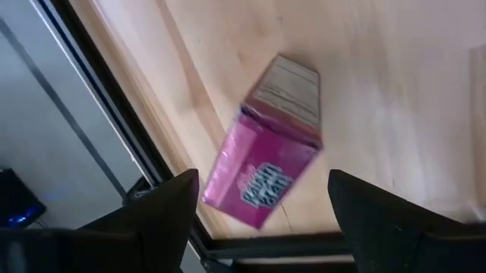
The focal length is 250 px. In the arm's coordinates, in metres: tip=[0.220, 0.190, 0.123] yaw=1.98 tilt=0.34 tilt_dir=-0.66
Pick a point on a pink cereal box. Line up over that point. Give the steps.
Pink cereal box: at (266, 162)
Going straight down, the gripper lands at: (273, 165)
Error right in the picture ≈ -0.004 m
Error up in the picture ≈ 0.002 m
Picture right, in the arm's axes = (cos(yaw), sin(yaw)) = (cos(1.98), sin(1.98)) = (-0.398, 0.917)
Picture up, in the arm's axes = (-sin(yaw), cos(yaw)) = (-0.917, -0.398)
Move = error right × picture right + error up × picture up = -0.004 × (-0.398, 0.917) + 0.002 × (-0.917, -0.398) = (0.000, -0.004) m
Target = tip + move = (0.220, 0.190) + (0.000, -0.004) = (0.220, 0.186) m
Length of the move = √(0.000² + (-0.004)²) = 0.004 m
Lined up already (within 0.02 m)? 0.004 < 0.02, so yes
